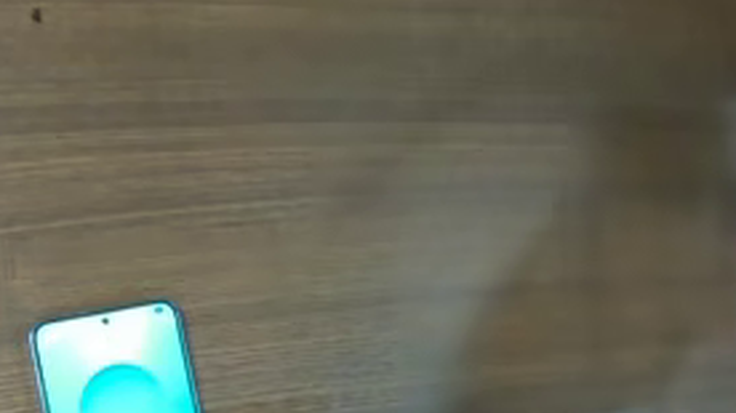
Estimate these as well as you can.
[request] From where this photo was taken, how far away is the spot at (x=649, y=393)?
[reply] 53.5 cm
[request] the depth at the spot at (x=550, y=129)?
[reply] 54.4 cm
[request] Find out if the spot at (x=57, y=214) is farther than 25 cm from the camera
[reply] yes
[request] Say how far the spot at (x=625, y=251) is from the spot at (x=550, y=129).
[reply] 8.7 cm
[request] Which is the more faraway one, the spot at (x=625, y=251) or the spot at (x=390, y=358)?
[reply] the spot at (x=625, y=251)
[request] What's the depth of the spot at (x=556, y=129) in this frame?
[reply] 54.6 cm
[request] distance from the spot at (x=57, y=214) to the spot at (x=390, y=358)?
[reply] 18.7 cm
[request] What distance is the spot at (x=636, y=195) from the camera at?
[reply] 56.4 cm
